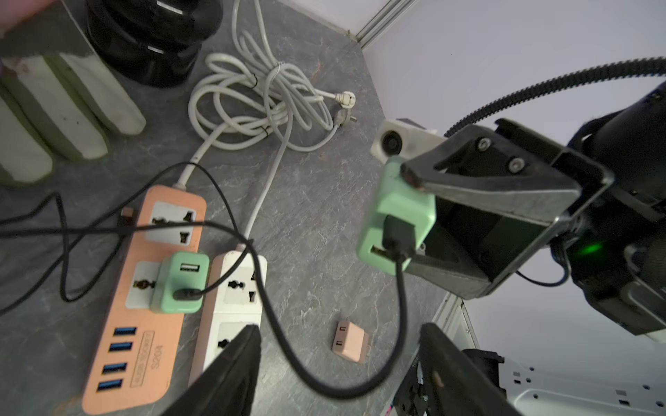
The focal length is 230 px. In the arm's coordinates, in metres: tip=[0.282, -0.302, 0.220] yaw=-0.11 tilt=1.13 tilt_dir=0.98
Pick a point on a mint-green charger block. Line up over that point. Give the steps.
Mint-green charger block: at (390, 199)
Going straight down, the gripper lands at: (191, 332)
Gap right in the image ≈ -0.001 m
Gap up in the image ≈ 0.047 m
Image right, in the arm's axes = (cos(yaw), sin(yaw)) = (cos(-0.11), sin(-0.11)) = (0.994, -0.110)
Image up, in the arm's axes = (-sin(yaw), cos(yaw)) = (0.110, 0.994)
Move = gap right × image right + gap up × image up = -0.001 × (0.994, -0.110) + 0.047 × (0.110, 0.994) = (0.004, 0.047) m
Goal = tip + move = (0.282, -0.302) + (0.004, 0.047) = (0.286, -0.255) m
Distance to move = √(0.004² + 0.047²) = 0.047 m
Already lined up (within 0.02 m)? 0.047 ≥ 0.02, so no
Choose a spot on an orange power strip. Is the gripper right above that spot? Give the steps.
Orange power strip: at (170, 324)
Going straight down, the gripper lands at: (191, 332)
Gap right in the image ≈ -0.026 m
Gap up in the image ≈ 0.006 m
Image right, in the arm's axes = (cos(yaw), sin(yaw)) = (cos(-0.11), sin(-0.11)) = (0.994, -0.110)
Image up, in the arm's axes = (-sin(yaw), cos(yaw)) = (0.110, 0.994)
Move = gap right × image right + gap up × image up = -0.026 × (0.994, -0.110) + 0.006 × (0.110, 0.994) = (-0.025, 0.009) m
Goal = tip + move = (0.282, -0.302) + (-0.025, 0.009) = (0.257, -0.293) m
Distance to move = √((-0.025)² + 0.009²) = 0.027 m
Lined up (within 0.02 m)? 0.027 ≥ 0.02, so no
